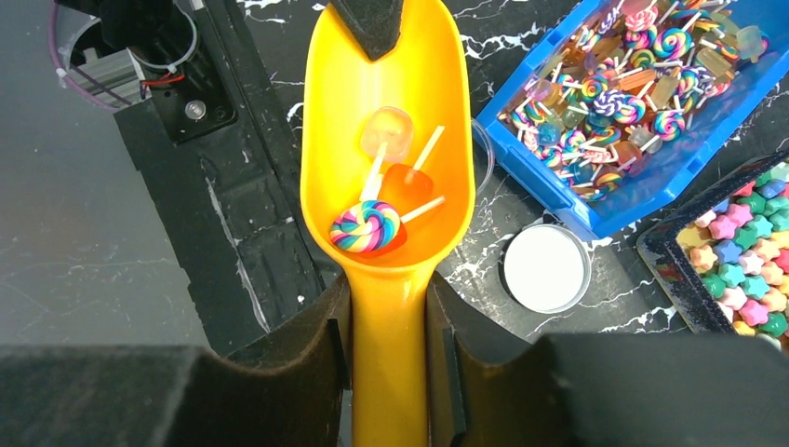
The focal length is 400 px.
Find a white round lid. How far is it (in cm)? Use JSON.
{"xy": [546, 270], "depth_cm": 39.3}
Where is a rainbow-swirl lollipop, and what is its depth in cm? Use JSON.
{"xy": [366, 228], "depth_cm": 13.1}
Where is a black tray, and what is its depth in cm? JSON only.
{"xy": [669, 280], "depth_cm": 38.2}
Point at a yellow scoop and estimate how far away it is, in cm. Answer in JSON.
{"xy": [410, 65], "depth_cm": 16.5}
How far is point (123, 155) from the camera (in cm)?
39.4
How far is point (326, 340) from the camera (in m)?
0.086
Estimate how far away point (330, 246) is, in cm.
12.6
